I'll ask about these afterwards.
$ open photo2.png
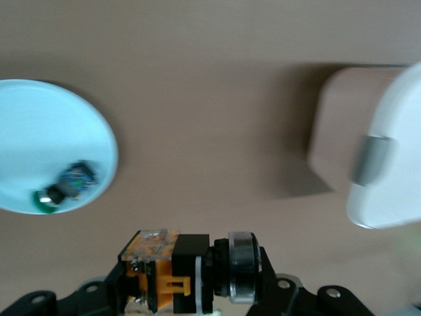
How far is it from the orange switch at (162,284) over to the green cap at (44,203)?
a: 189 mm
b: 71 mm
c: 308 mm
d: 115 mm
c

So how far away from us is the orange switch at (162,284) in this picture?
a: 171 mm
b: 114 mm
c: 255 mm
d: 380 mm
b

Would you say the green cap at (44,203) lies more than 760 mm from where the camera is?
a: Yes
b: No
b

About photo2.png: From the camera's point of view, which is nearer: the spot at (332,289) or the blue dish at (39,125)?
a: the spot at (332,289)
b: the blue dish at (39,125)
a

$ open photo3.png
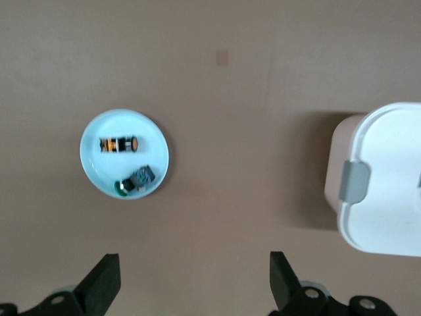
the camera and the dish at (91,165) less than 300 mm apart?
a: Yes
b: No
b

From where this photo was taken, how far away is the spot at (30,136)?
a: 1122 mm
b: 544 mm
b

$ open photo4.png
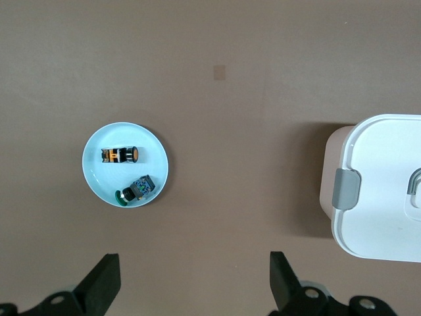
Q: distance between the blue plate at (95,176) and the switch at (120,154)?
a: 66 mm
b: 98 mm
b

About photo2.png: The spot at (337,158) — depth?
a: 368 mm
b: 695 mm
a

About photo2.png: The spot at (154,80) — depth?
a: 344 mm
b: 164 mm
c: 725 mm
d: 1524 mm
a

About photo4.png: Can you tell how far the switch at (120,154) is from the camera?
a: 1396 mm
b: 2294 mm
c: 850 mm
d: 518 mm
d

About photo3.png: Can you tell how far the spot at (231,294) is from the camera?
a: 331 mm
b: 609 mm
b

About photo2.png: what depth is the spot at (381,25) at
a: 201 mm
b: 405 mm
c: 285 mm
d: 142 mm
b

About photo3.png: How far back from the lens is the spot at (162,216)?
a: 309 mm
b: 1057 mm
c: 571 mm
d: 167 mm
c

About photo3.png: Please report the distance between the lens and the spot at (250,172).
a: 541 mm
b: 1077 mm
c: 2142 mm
a

